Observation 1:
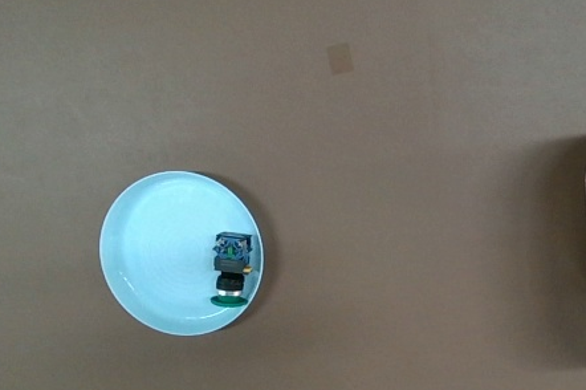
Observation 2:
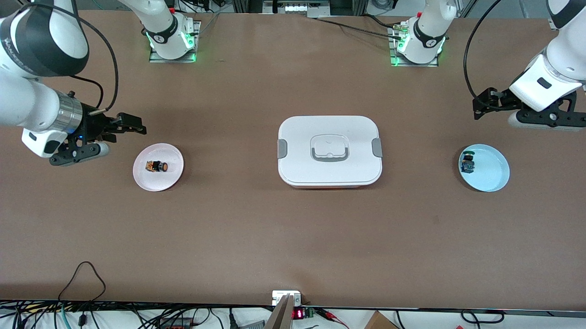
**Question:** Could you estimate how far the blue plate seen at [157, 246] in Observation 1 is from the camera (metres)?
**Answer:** ~0.579 meters

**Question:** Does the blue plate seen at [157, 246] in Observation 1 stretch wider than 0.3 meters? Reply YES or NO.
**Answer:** NO

